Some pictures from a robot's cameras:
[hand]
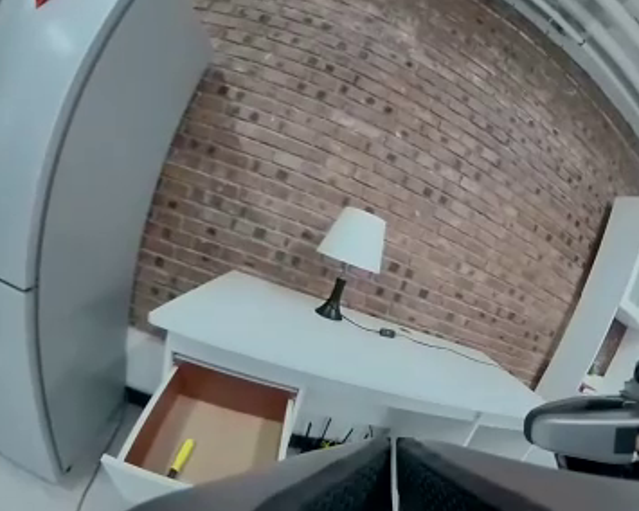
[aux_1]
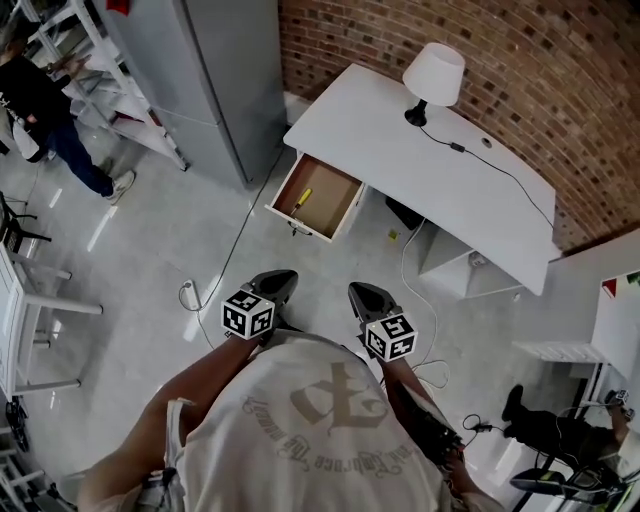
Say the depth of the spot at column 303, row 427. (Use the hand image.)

109.1 centimetres

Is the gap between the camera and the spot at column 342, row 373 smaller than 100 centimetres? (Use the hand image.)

yes

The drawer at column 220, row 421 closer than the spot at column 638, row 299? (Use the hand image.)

yes

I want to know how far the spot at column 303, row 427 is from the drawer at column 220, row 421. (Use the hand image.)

63.1 centimetres

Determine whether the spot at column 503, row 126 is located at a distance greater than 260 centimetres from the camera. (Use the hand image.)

no

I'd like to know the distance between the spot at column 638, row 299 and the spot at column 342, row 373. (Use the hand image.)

168.4 centimetres

